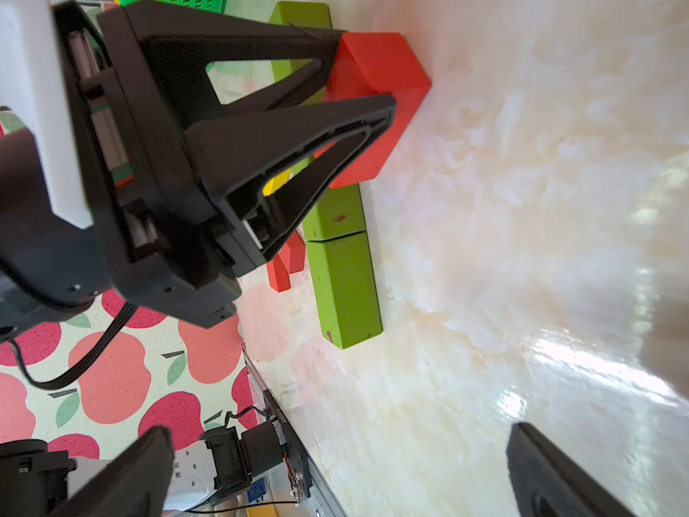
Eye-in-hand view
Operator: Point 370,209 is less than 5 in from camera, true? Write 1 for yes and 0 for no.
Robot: 0
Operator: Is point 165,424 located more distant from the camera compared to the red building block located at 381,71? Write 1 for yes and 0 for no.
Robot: 1
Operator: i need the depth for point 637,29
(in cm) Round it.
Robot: Approx. 8 cm.
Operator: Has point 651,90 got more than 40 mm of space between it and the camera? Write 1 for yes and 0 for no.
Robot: 1
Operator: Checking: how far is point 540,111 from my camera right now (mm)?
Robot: Approx. 108 mm.
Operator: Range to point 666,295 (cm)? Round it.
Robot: Approx. 9 cm.
